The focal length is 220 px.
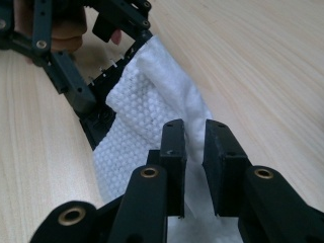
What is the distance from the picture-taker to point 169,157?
0.07 meters

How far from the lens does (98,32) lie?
0.20 m

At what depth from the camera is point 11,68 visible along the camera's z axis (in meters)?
0.25

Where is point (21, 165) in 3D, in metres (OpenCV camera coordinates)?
(-0.106, 0.033, 0.171)

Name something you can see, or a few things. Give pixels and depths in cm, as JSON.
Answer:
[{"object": "white dimpled wet wipe", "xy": [150, 112], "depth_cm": 11.0}]

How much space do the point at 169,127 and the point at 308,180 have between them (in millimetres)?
118

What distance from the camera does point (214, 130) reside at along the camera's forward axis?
0.09m

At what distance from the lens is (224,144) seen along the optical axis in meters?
0.08

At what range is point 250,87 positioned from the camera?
206 millimetres

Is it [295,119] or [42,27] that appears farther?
[295,119]

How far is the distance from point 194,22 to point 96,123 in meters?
0.21

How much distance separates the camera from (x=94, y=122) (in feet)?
0.52

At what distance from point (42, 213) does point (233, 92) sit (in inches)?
7.02

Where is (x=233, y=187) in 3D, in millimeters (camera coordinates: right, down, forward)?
(24, 22, 73)

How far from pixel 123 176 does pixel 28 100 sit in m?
0.15

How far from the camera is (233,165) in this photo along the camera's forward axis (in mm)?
71

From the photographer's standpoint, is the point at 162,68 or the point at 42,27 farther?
the point at 42,27
